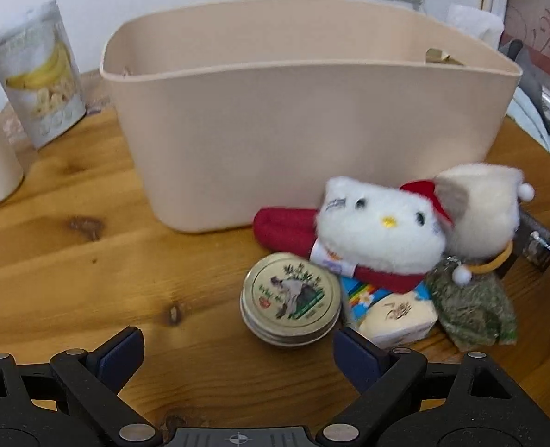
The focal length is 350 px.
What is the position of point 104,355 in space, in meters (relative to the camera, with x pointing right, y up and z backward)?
(-0.057, -0.044, -0.101)

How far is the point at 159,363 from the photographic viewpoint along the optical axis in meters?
0.167

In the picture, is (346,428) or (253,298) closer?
(346,428)

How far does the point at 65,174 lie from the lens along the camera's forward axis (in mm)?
282

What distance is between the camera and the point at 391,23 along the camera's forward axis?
1.051 feet

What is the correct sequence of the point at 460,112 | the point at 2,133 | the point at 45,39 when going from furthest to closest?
the point at 45,39 → the point at 2,133 → the point at 460,112

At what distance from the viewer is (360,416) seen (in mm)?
66

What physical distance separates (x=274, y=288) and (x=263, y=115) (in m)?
0.088

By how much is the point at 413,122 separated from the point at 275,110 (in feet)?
0.282

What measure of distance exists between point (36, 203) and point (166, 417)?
8.84 inches

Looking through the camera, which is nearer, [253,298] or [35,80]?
[253,298]

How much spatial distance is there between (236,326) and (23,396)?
0.437 ft

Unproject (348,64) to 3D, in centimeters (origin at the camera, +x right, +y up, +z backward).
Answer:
(3.6, 7.4, -14.8)

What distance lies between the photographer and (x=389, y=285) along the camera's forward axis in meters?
0.170

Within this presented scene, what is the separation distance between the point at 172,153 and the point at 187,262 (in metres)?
0.076

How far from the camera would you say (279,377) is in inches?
6.49

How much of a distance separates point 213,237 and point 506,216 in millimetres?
186

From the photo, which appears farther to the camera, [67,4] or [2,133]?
[67,4]

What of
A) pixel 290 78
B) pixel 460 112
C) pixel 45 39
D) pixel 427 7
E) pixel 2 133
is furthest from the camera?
pixel 427 7

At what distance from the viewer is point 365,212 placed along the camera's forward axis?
0.517 feet

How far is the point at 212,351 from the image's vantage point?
17.4 cm

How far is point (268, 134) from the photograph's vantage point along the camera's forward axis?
0.170 m

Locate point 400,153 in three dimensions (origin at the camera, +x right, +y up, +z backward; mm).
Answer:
(79, 45, -206)
